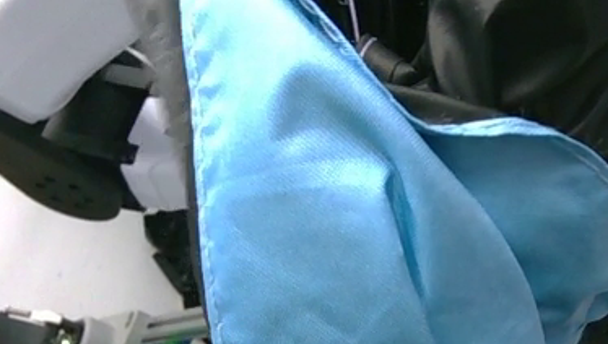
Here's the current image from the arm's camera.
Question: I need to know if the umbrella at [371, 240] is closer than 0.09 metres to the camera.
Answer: Yes.

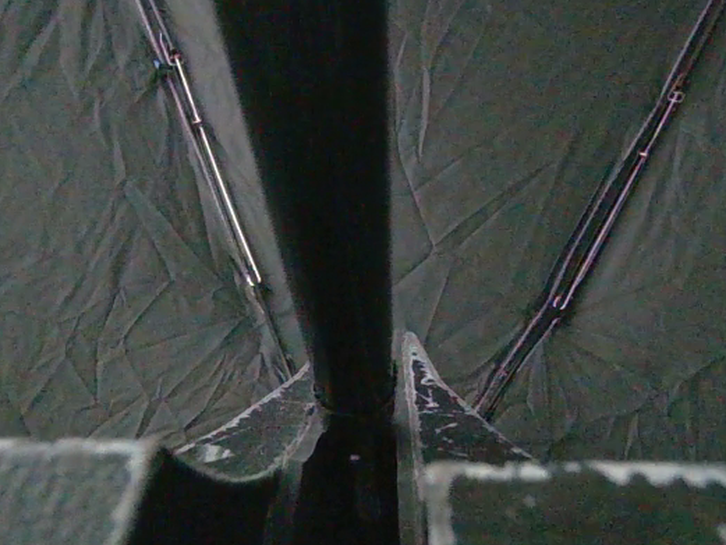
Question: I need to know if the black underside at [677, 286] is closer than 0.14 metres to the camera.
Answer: No.

